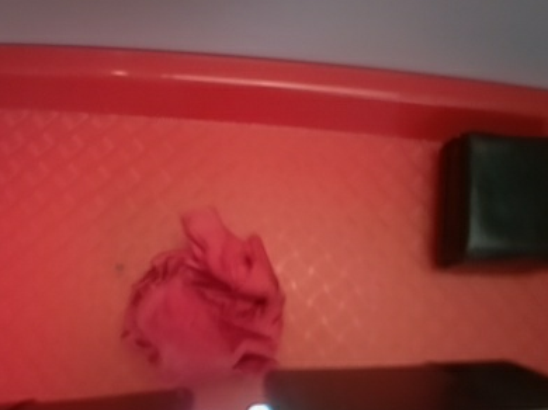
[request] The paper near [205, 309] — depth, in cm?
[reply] Approximately 16.7 cm.
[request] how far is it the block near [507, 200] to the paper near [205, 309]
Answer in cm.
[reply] Approximately 11.1 cm.
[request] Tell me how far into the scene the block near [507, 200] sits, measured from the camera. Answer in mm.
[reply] Approximately 155 mm.
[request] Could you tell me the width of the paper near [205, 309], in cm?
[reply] Approximately 5.5 cm.
